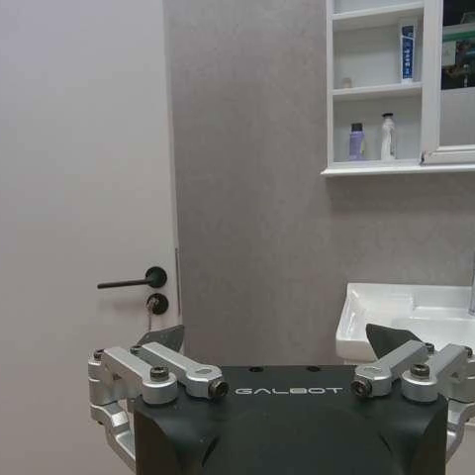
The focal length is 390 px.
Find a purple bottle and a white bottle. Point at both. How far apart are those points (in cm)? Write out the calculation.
Purple bottle: pixel (356, 139), depth ≈ 101.4 cm
White bottle: pixel (389, 126), depth ≈ 101.2 cm
Gap in the image plane ≈ 9.1 cm
Depth gap = 101.4 - 101.2 = 0.2 cm
Total distance = sqrt(gap in the image plane^2 + depth gap^2) = sqrt(9.1^2 + 0.2^2) = 9.1 cm
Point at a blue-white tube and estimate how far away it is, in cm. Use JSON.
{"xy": [407, 25], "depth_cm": 99.4}
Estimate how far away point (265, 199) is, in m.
1.20
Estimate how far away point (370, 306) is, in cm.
118.1
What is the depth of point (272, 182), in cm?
118.2
